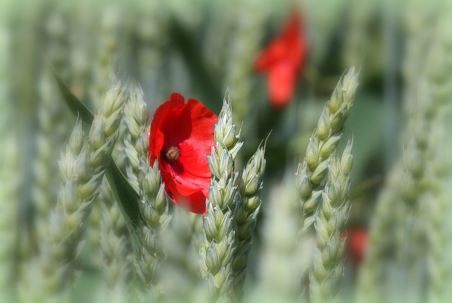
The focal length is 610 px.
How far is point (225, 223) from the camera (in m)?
0.236
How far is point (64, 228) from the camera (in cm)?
22.5
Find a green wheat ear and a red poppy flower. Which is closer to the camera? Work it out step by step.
Green wheat ear: pixel (323, 146), depth ≈ 26.3 cm
Red poppy flower: pixel (183, 150), depth ≈ 33.8 cm
Depths: 26.3 < 33.8
Answer: green wheat ear
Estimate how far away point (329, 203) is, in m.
0.249
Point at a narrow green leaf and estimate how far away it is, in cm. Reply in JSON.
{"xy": [112, 169], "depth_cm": 26.5}
